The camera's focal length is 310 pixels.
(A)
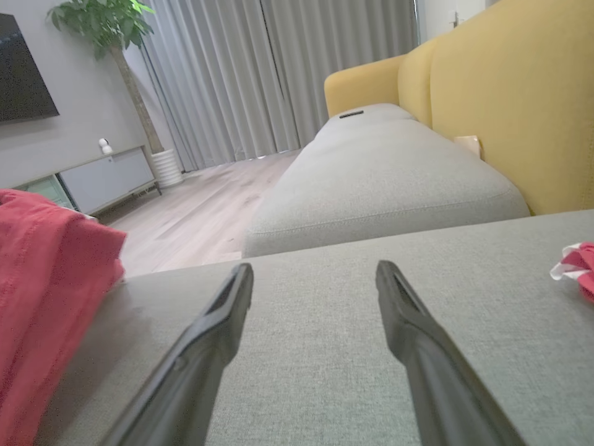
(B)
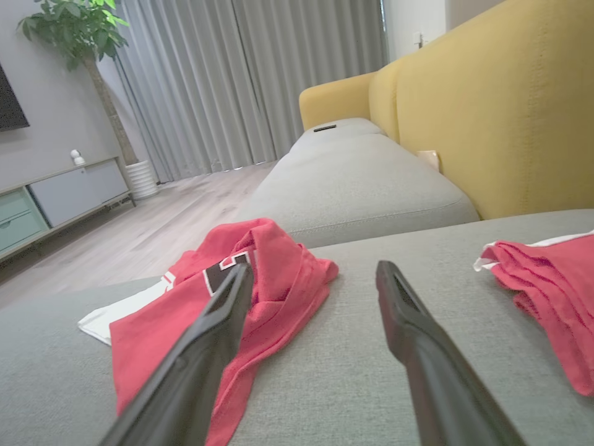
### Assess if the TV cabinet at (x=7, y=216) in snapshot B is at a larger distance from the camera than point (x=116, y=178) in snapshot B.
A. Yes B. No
B

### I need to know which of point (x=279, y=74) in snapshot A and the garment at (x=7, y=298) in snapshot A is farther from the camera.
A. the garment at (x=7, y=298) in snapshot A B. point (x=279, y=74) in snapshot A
B

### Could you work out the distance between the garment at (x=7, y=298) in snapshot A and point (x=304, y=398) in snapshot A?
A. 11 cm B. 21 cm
B

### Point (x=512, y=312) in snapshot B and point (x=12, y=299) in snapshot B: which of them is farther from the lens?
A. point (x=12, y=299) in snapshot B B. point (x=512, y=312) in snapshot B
A

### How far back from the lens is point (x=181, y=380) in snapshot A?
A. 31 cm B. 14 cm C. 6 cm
C

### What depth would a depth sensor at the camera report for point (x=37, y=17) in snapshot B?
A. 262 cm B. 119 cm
A

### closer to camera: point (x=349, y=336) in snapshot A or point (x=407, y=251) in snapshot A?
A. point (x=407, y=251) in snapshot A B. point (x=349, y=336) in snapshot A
B

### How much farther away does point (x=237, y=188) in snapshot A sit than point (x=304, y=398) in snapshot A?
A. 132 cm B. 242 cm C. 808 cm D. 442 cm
B

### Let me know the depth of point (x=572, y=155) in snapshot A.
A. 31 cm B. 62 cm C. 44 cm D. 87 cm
C

